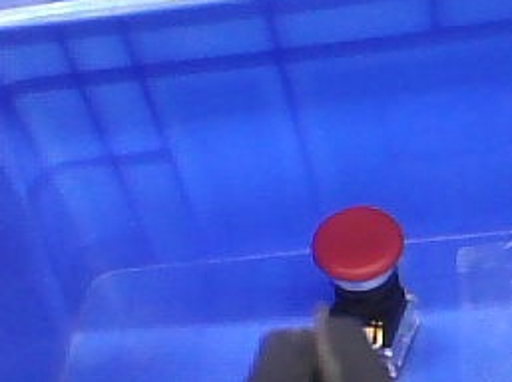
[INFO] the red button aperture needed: 3.7 centimetres
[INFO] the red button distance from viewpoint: 40.8 centimetres
